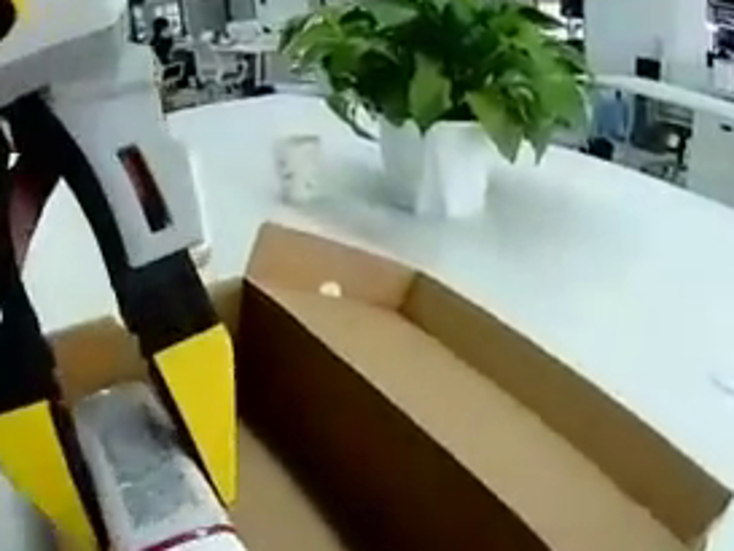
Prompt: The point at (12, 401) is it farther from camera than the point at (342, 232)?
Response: No.

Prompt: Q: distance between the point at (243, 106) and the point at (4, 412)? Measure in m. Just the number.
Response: 1.634

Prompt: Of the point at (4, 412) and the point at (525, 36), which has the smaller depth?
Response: point at (4, 412)

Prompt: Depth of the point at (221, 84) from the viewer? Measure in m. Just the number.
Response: 4.935

